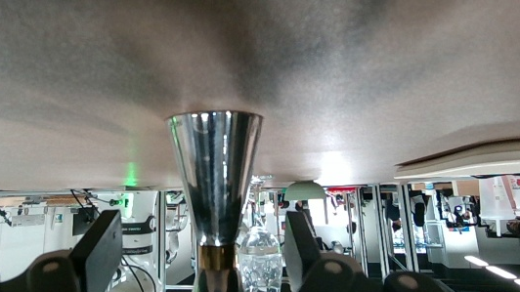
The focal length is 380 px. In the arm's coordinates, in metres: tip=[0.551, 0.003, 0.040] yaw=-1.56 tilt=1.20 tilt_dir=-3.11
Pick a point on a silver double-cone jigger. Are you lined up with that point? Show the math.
Silver double-cone jigger: pixel (214, 172)
Spot straight below the gripper: (198, 130)
Offset right in the image ≈ 0.007 m
Offset up in the image ≈ 0.027 m, ignoring height (the point only appears below the landing spot because of the viewpoint)
Image right, in the arm's axes = (cos(yaw), sin(yaw)) = (cos(-1.56), sin(-1.56)) = (0.011, -1.000)
Image up, in the arm's axes = (-sin(yaw), cos(yaw)) = (1.000, 0.011)
Move = offset right * image right + offset up * image up = 0.007 * (0.011, -1.000) + 0.027 * (1.000, 0.011) = (0.027, -0.007) m
Goal = tip + move = (0.551, 0.003) + (0.027, -0.007) = (0.578, -0.004) m
Distance to move = sqrt(0.027^2 + (-0.007)^2) = 0.028 m
Lined up (within 0.02 m)? 0.028 >= 0.02, so no
